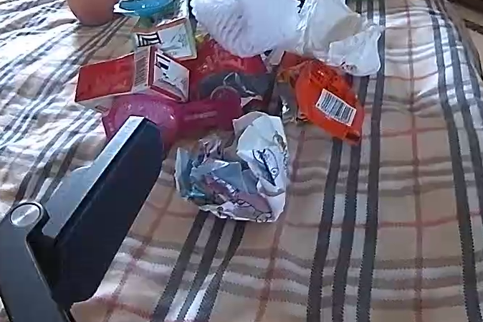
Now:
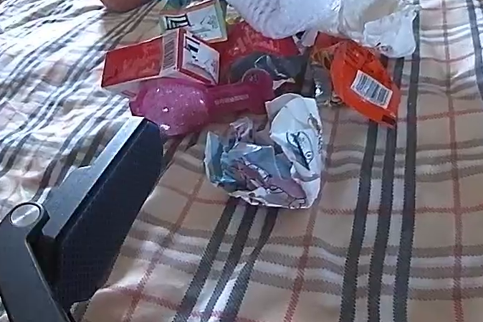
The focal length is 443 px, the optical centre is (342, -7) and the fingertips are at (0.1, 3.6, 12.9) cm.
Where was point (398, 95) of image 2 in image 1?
[362, 112]
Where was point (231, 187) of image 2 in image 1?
[200, 201]
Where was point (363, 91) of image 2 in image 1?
[328, 109]
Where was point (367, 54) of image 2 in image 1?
[332, 73]
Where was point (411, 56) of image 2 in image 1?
[376, 74]
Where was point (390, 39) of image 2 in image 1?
[354, 59]
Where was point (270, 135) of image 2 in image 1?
[237, 152]
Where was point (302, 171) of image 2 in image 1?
[267, 186]
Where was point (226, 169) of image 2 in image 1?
[196, 184]
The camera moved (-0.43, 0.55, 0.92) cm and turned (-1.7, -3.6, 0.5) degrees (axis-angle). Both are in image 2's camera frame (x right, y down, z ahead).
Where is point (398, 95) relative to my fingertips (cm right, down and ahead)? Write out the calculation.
Same point in image 1: (362, 112)
Lens distortion: small
Corrected for the turn = (362, 112) rotated by (1.7, 3.6, -0.5) degrees = (391, 98)
Parallax in x = 391 - 398 = -7 px, too small to triangulate
Depth by eye ≈ 29.3 cm
Right of the camera ≈ 3.8 cm
Down from the camera ≈ 6.9 cm
Offset = (right, down, depth) - fingertips = (3.8, 6.9, 29.3) - (0.1, 3.6, 12.9) = (3.7, 3.3, 16.4) cm
Would closing now pinch that exact spot? no
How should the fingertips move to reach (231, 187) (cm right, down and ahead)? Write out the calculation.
Same point in image 1: (200, 201)
Lens distortion: too large to triangulate
Depth by eye ≈ 22.1 cm
Right of the camera ≈ -6.1 cm
Down from the camera ≈ 10.6 cm
Offset = (right, down, depth) - fingertips = (-6.1, 10.6, 22.1) - (0.1, 3.6, 12.9) = (-6.2, 7.0, 9.2) cm
Would closing now pinch that exact spot? no
